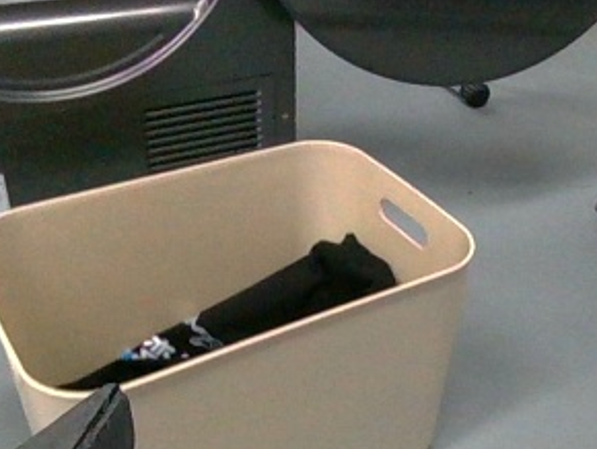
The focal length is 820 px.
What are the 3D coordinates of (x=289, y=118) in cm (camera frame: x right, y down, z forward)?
(-1.0, -14.1, 112.3)

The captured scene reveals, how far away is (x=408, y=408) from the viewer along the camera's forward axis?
70.9cm

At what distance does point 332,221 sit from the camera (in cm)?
88.5

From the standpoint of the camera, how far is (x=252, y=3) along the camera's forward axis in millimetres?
1035

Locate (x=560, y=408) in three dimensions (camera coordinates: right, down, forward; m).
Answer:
(0.282, 0.198, 0.851)

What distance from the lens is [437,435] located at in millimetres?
813

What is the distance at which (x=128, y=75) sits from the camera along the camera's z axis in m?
1.010

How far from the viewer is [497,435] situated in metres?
0.815

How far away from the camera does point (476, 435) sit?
2.672ft

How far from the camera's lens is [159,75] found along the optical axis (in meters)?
1.027

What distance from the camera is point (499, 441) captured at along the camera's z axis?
2.643 ft
